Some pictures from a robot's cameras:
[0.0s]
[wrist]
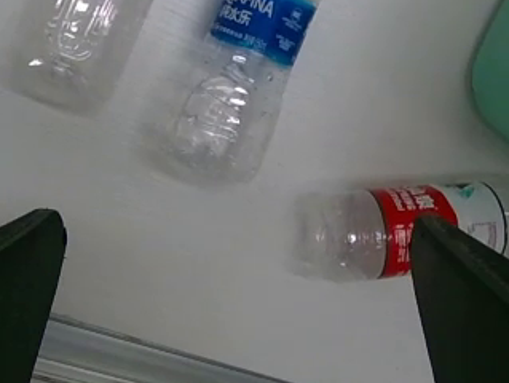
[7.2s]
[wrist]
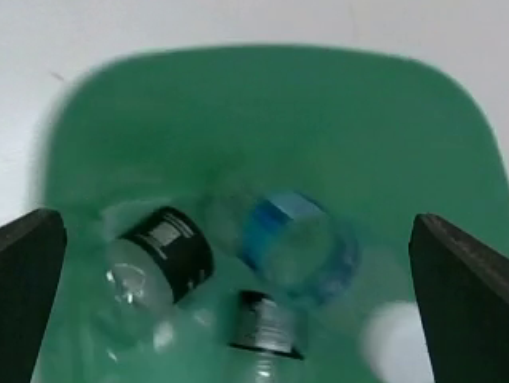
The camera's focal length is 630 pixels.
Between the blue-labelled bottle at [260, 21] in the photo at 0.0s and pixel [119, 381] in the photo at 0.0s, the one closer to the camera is the blue-labelled bottle at [260, 21] in the photo at 0.0s.
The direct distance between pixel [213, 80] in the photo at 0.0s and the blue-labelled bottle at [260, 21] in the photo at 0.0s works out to 6.0 centimetres.
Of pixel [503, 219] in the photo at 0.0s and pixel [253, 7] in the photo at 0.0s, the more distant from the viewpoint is pixel [503, 219] in the photo at 0.0s.
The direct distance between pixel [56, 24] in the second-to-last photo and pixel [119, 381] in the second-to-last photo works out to 25.4 centimetres.
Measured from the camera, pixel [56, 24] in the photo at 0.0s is 38.4 centimetres away.
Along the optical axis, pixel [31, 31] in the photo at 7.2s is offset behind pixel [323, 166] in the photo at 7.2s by 11.2 centimetres.
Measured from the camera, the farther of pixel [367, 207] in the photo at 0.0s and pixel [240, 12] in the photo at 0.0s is pixel [367, 207] in the photo at 0.0s.
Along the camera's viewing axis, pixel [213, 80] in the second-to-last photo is 39.9 centimetres out.
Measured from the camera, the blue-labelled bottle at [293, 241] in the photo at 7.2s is 39.9 centimetres away.
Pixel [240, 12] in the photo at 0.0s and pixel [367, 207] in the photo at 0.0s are 15.8 centimetres apart.
